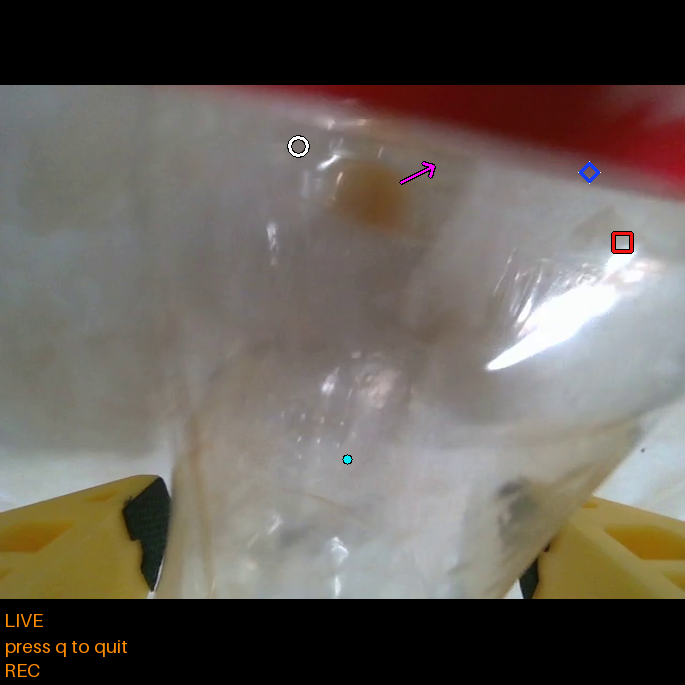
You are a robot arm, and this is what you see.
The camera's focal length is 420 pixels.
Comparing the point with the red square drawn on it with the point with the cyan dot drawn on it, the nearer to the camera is the point with the red square drawn on it.
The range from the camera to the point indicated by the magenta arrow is 7.6 cm.
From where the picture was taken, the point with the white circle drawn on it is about 7.3 cm away.
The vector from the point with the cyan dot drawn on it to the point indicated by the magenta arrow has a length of 6.9 cm.
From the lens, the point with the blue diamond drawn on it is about 7.7 cm away.
